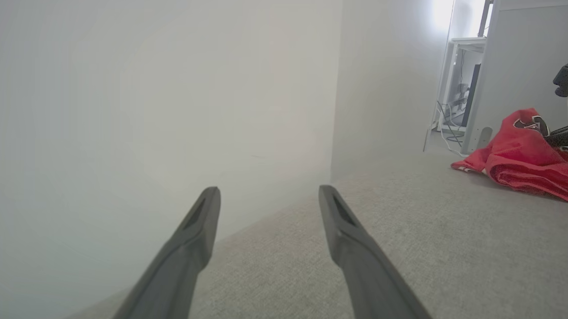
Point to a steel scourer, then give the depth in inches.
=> can't see any steel scourer
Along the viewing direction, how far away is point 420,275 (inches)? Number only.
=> 7.1
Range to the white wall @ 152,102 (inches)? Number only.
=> 12.2
